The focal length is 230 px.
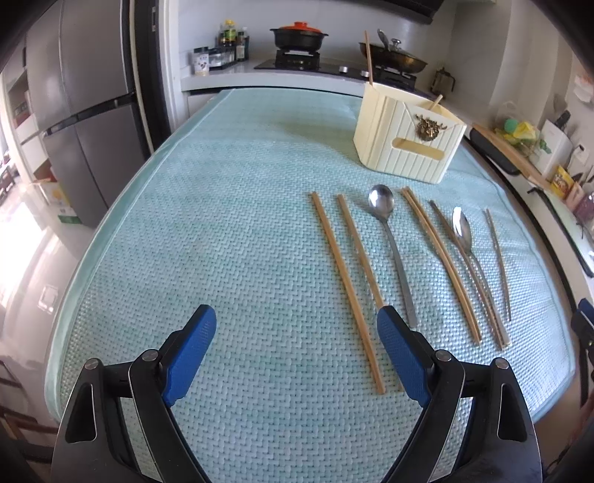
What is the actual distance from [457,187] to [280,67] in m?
0.716

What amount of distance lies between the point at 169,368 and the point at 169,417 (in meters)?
0.022

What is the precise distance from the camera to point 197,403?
128 mm

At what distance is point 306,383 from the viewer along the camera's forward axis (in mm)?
148

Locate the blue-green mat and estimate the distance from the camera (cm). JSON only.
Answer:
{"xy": [208, 238], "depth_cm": 22.8}

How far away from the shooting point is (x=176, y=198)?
26.4cm

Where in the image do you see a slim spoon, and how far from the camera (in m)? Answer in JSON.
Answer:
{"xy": [392, 245], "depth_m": 0.238}

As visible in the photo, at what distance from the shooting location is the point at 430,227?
10.15 inches

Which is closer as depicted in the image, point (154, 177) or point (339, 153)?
point (154, 177)

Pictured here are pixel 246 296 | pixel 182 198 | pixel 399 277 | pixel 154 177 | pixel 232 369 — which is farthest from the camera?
pixel 154 177

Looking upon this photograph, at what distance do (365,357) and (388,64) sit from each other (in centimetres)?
103.4

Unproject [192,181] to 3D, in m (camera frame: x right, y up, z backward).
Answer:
(-0.144, 0.091, -0.290)

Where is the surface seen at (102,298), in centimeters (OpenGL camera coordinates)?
(-19.4, -5.3, -16.6)

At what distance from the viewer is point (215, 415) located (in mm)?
124

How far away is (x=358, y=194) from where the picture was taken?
294mm

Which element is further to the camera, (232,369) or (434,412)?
(232,369)

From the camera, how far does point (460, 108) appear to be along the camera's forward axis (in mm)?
788

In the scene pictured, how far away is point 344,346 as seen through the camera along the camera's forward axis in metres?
0.169

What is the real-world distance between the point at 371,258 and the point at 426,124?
219 millimetres
